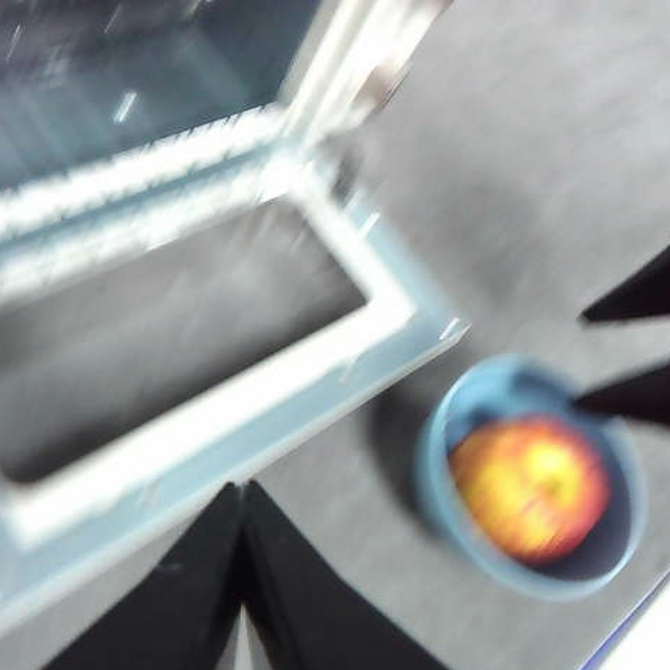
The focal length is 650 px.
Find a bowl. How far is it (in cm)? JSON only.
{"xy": [506, 388], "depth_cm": 37.8}
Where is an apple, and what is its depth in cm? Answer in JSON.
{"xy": [532, 481], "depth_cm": 32.3}
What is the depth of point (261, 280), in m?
0.410
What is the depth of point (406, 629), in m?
0.343
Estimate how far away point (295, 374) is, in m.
0.340
